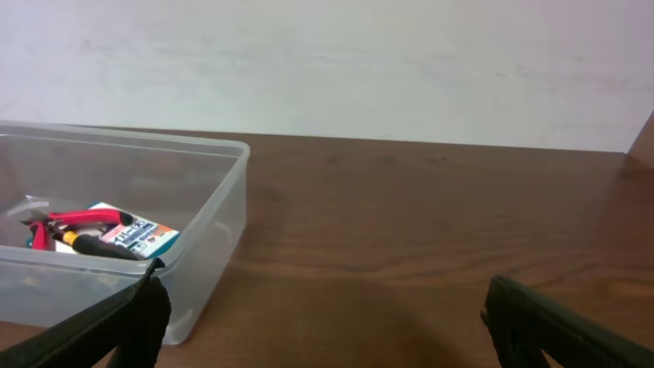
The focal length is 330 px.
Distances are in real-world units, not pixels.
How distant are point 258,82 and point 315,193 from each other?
24.7cm

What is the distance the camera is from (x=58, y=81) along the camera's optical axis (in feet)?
1.933

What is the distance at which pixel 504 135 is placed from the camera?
606mm

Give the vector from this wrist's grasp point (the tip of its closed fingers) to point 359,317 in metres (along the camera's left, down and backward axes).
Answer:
(-0.031, 0.082, -0.193)

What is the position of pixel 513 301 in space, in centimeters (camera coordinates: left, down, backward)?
(-4.7, 2.9, -8.2)

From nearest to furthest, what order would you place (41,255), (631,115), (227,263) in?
(41,255)
(227,263)
(631,115)

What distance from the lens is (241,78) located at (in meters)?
0.571

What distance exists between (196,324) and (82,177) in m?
0.253

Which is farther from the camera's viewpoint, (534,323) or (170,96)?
(170,96)

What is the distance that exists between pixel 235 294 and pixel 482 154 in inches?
18.86

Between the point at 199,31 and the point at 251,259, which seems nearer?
the point at 251,259

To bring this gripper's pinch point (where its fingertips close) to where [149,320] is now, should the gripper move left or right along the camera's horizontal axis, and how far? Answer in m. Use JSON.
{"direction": "left", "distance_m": 0.045}

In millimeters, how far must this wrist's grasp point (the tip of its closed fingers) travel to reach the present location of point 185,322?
208

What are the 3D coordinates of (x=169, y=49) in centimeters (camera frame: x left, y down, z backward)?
(25.9, -22.3, -55.1)

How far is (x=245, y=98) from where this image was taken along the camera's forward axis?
590 millimetres

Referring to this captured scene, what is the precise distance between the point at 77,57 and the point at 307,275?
1.851 feet

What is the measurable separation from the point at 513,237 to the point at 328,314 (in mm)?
246

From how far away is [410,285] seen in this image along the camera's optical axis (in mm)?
319

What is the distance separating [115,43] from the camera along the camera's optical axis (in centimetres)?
55.0

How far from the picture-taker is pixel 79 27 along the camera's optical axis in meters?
0.539

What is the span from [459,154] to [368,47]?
24.0 cm

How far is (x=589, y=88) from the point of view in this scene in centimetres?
55.6

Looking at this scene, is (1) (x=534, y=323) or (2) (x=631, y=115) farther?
(2) (x=631, y=115)

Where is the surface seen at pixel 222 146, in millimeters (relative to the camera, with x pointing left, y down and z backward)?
(106, -37, -345)

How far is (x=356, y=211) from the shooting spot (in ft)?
1.387

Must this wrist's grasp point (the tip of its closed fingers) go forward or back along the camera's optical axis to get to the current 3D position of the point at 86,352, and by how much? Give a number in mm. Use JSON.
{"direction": "back", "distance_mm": 30}

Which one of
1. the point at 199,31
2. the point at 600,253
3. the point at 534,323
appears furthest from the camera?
the point at 199,31
